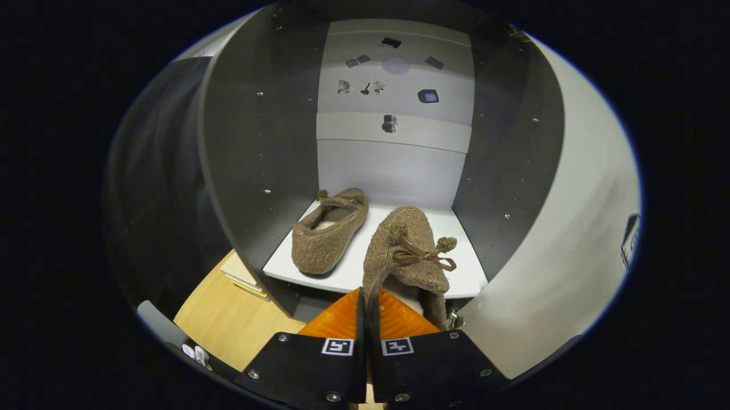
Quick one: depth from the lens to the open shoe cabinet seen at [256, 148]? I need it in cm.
19.9 centimetres
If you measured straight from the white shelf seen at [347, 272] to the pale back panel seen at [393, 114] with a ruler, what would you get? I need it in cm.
35.0 centimetres
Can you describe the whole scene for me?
A gripper with orange fingers is at a brown slipper with a bow, in front of an open cabinet with dark side walls and a pale back. The matching slipper sits on a white shelf inside. Part of a light wooden surface shows at the lower left.
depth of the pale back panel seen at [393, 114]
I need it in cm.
33.4 centimetres
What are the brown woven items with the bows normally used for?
They are worn on the feet to keep them warm and comfortable, usually indoors.
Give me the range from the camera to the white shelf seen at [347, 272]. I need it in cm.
24.6 centimetres
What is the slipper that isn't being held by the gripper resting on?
A white shelf
